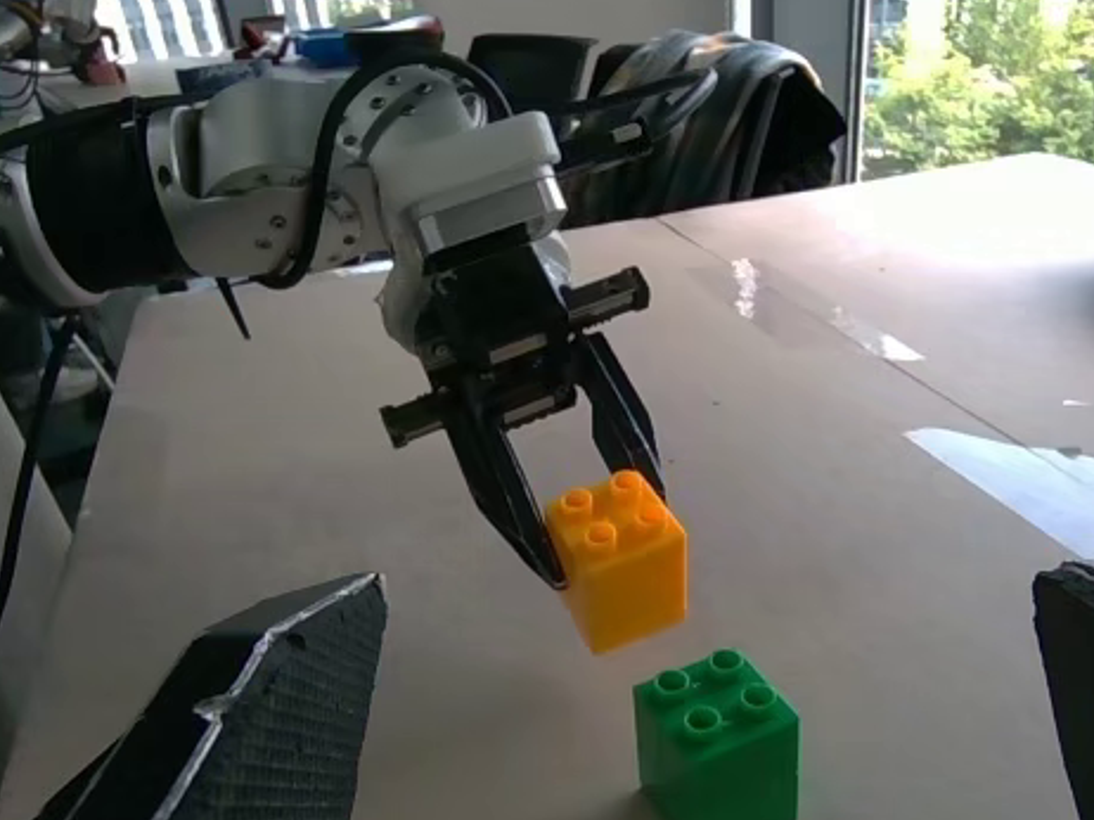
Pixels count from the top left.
Query: How wide does the yellow cube at pixel column 619, row 558 measure (inches)? Format: JSON
Result: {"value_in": 1.4}
Query: Report the point-to-point distance between the green cube at pixel column 716, row 747 and the yellow cube at pixel column 619, row 558. Report lengths in inches. Format: JSON
Result: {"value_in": 2.6}
Query: How far into the scene is the green cube at pixel column 716, row 747, counting from the camera (inches)? Format: JSON
Result: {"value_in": 8.6}
Query: How far away from the viewer does the yellow cube at pixel column 619, row 558 sit (inches)? Format: JSON
Result: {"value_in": 10.4}
